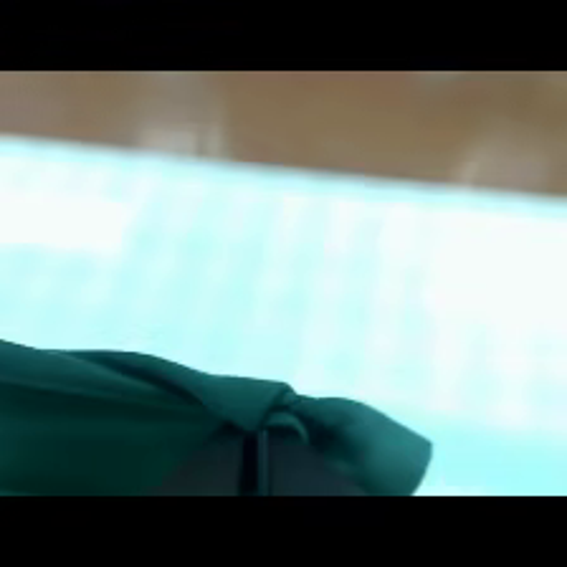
Q1. What's the distance from my viewpoint to the spot at pixel (221, 446)?
a. 8.0 centimetres b. 16.1 centimetres
A1. b

Q2. From where this photo was taken, how far away is the spot at pixel (294, 467)?
a. 1.4 centimetres b. 6.8 centimetres c. 3.1 centimetres d. 14.7 centimetres
A2. d

Q3. Find the distance between the spot at pixel (229, 451) and the camera.
a. 15.8 centimetres b. 9.9 centimetres
A3. a

